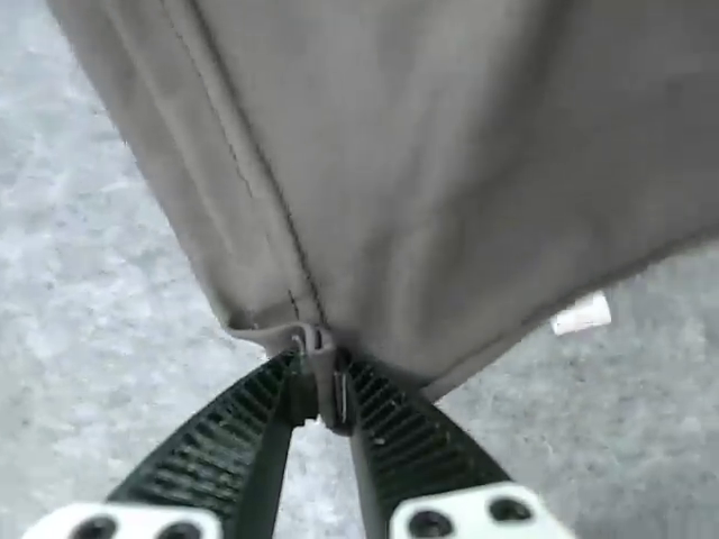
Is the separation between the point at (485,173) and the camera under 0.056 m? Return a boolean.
False
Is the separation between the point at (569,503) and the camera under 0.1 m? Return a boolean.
False
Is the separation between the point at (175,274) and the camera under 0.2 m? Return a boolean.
True
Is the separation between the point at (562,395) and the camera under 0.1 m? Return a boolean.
False
